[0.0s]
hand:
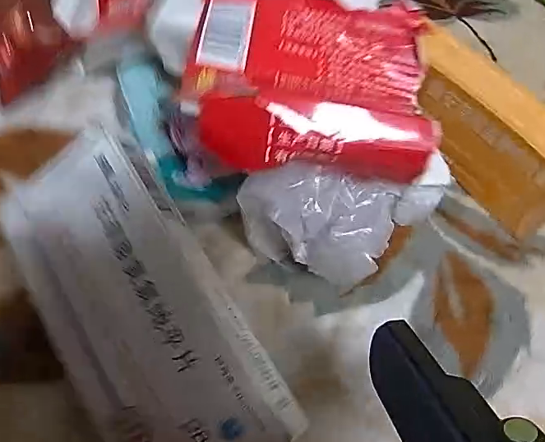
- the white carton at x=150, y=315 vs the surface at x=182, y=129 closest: The white carton at x=150, y=315.
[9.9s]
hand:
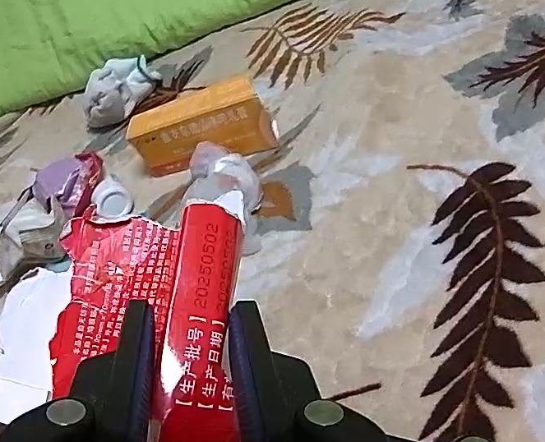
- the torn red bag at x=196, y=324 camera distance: 0.120 m.
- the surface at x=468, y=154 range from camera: 0.280 m.
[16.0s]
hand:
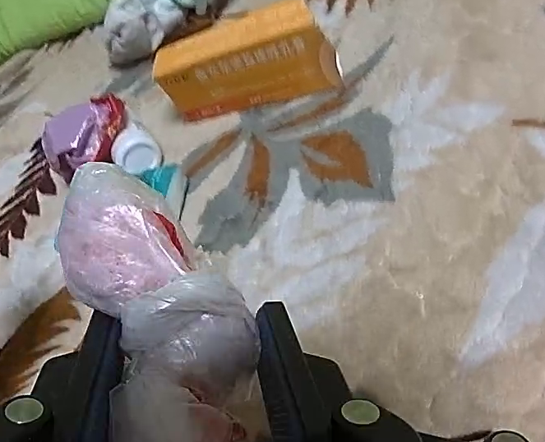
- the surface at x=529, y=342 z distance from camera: 0.156 m.
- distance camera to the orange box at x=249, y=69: 0.275 m.
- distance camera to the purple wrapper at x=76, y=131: 0.296 m.
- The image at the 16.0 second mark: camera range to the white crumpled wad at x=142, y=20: 0.378 m.
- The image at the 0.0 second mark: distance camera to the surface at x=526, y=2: 0.335 m.
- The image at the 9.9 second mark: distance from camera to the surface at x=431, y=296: 0.229 m.
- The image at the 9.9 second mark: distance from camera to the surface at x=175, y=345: 0.116 m.
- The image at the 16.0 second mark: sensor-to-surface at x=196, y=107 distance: 0.303 m.
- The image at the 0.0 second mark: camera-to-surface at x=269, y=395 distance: 0.121 m.
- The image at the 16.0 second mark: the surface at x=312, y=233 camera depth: 0.228 m.
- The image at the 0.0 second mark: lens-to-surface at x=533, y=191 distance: 0.198 m.
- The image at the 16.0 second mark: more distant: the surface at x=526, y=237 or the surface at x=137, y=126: The surface at x=137, y=126.
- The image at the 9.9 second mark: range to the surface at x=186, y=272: 0.129 m.
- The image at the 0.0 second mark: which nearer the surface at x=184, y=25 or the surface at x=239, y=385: The surface at x=239, y=385.
